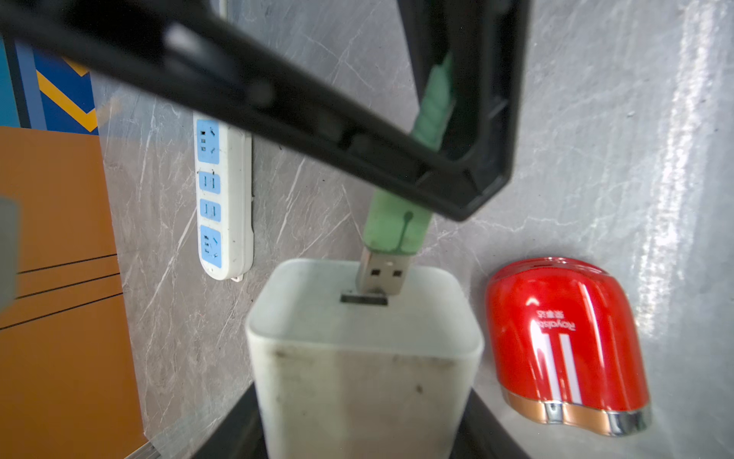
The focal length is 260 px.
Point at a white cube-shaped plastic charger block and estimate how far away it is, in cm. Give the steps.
Pixel: (357, 338)
Endpoints: (250, 358), (480, 358)
Size in the image = 480 - 250 = 230 px
Actual size ~ 4.9 cm
Distance = focal length * actual size / size in the image = 260 * 4.9 / 230 = 5.5 cm
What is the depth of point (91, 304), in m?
0.458
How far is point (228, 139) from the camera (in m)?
0.212
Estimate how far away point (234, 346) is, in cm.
30.1
